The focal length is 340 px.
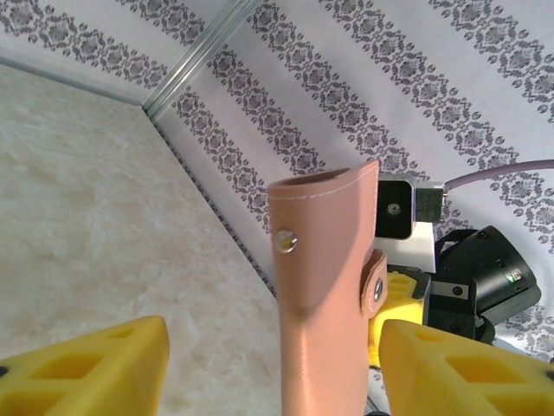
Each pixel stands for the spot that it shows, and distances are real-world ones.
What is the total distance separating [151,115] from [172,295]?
1.768ft

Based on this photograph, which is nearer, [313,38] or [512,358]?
[512,358]

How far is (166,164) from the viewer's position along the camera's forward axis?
28.00 inches

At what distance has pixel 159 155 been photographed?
2.342 ft

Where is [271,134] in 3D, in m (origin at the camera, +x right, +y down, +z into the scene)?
(0.000, -0.170, 0.762)

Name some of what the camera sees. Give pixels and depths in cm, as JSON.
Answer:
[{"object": "holder", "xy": [329, 303], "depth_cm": 11.4}]

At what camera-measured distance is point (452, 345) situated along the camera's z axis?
0.07m

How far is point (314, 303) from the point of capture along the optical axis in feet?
0.35

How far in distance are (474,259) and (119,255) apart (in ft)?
1.33

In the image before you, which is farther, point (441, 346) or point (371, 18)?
point (371, 18)

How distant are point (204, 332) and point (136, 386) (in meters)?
0.42

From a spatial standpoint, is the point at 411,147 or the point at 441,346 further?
the point at 411,147

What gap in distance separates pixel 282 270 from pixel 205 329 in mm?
418

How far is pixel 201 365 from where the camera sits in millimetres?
433

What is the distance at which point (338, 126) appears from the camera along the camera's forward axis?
0.71m

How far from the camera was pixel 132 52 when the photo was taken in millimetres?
696

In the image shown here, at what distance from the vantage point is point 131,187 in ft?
1.85

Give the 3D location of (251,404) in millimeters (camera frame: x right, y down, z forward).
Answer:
(-27, 259, 453)
